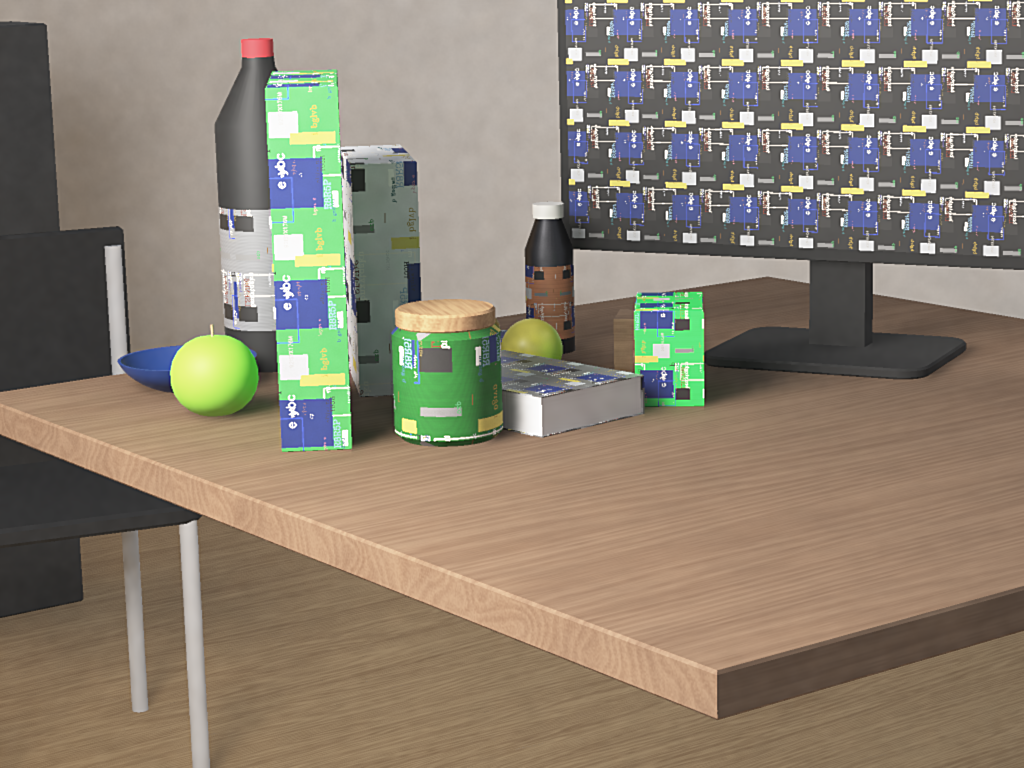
camera to the monitor located at column 799, row 151 distance pls Answer: Approx. 2.20 m.
What's the camera's distance to point column 331, row 693? Answer: Approx. 4.17 m.
The box located at column 378, row 256 is how far from the camera? Answer: Approx. 2.08 m.
With point column 349, row 266 as zero, what's the depth of point column 56, row 683? Answer: Approx. 2.11 m.
Let me know the depth of the jar located at column 447, row 372. Answer: Approx. 1.89 m.
Which of these two is further from the camera: point column 321, row 162, point column 907, row 304? Answer: Point column 907, row 304.
Can you tell me whether point column 371, row 675 or point column 457, row 165 is closer to the camera? Answer: Point column 371, row 675.
